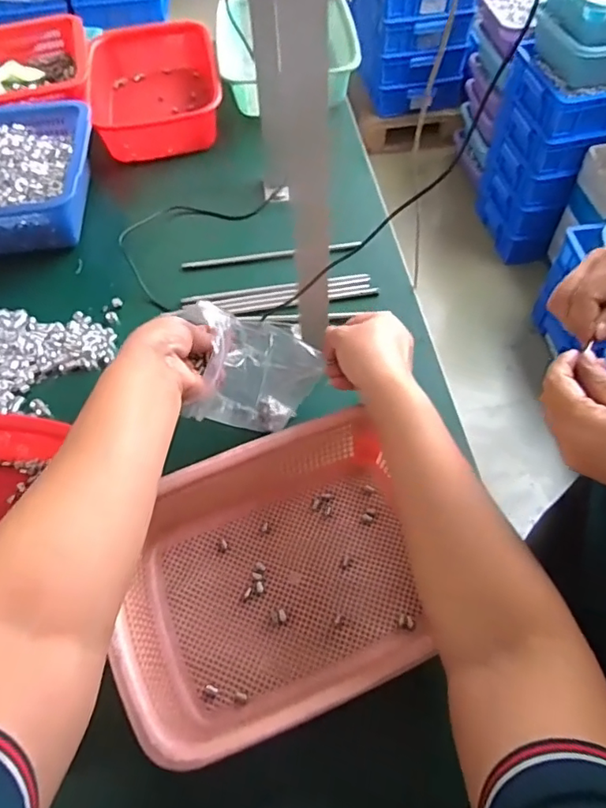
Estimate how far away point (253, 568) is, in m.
0.417
